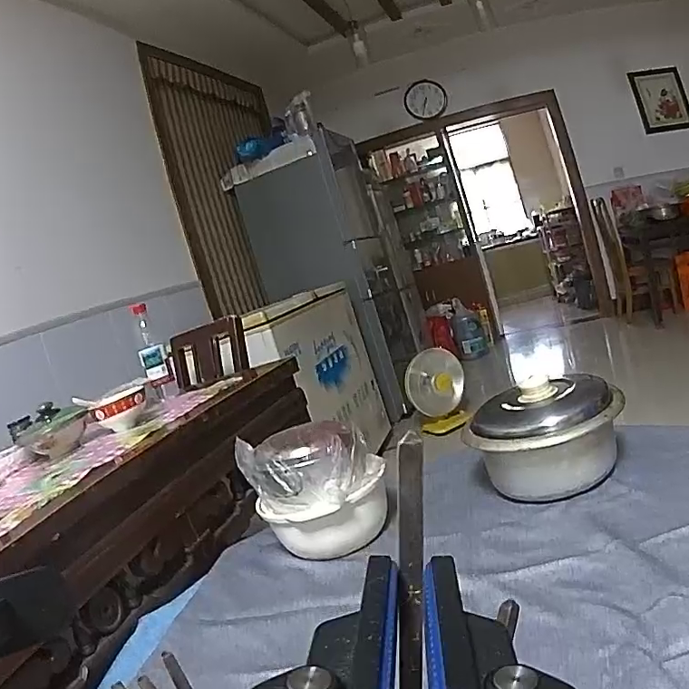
the metal pot at (547, 438) width, estimated	171 millimetres
direct distance the white bowl at (330, 537)–the wall clock at (426, 99)	4677 millimetres
